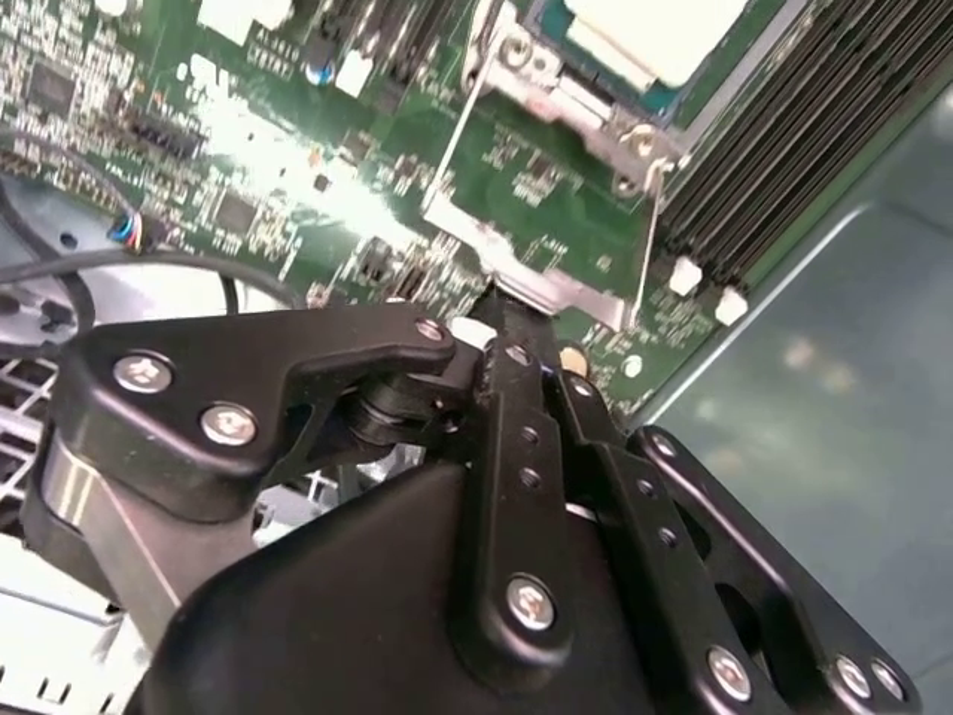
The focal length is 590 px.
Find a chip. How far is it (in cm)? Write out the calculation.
Location: (51, 90)
Opposite edges: (43, 107), (60, 72)
Size in pixels = sqrt((60 - 43)^2 + (107 - 72)^2) = 39 px
Physical size: about 1.2 cm
Depth = focal length * physical size / size in pixels = 590 * 1.2 / 39 = 18.2 cm
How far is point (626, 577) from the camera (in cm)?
8.0
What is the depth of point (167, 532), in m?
0.07
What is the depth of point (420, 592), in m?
0.07
